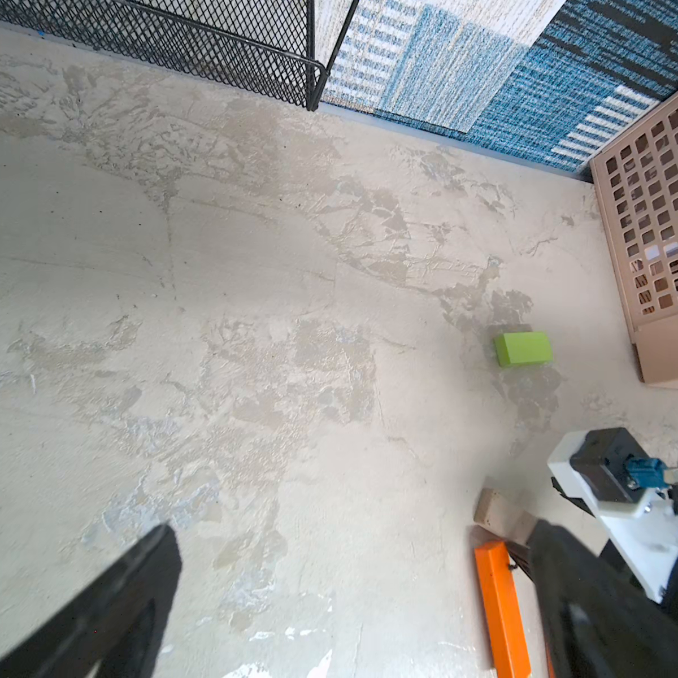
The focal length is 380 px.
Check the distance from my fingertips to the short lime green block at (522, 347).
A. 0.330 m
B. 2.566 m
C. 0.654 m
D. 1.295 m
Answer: A
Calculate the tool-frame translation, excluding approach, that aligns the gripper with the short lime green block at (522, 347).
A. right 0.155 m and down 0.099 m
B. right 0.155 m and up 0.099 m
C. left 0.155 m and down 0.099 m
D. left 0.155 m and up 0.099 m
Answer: A
